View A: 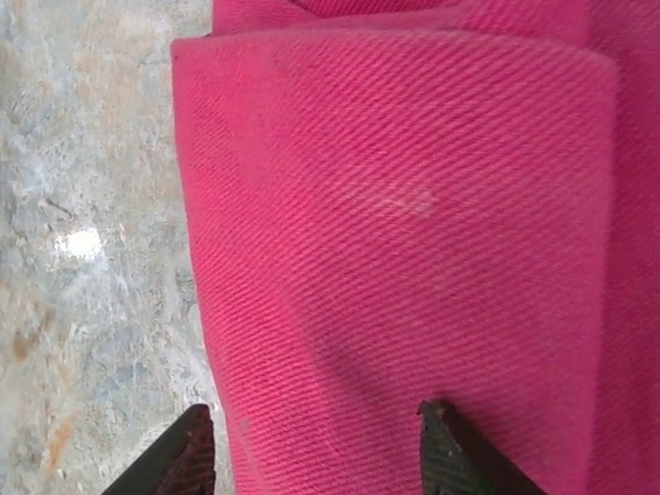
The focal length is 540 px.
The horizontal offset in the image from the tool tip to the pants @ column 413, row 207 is 1.5 cm right.
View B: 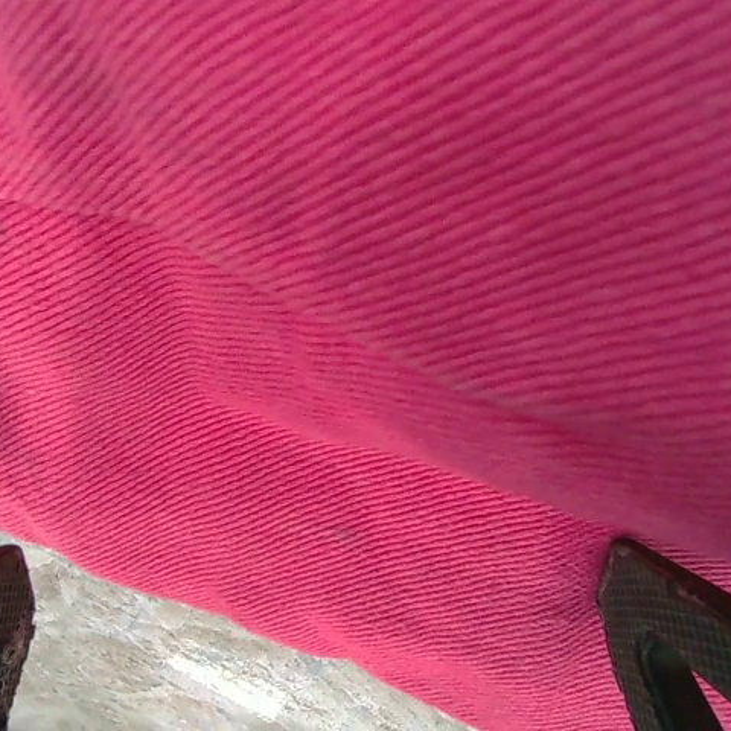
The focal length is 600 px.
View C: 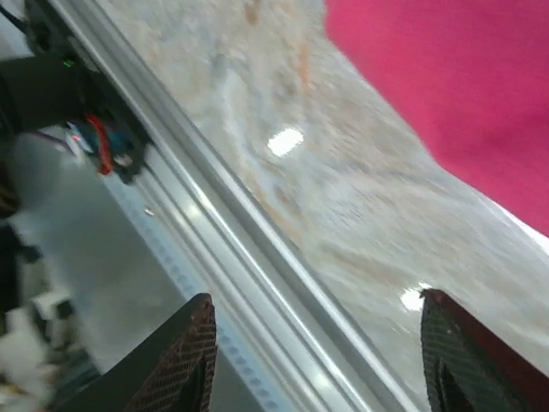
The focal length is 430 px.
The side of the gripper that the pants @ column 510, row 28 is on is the right.
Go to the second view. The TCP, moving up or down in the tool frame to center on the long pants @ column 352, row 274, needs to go 5.0 cm up.
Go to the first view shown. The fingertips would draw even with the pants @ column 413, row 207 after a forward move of 1.1 cm.
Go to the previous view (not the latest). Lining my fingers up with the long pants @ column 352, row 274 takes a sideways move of 0.4 cm right.
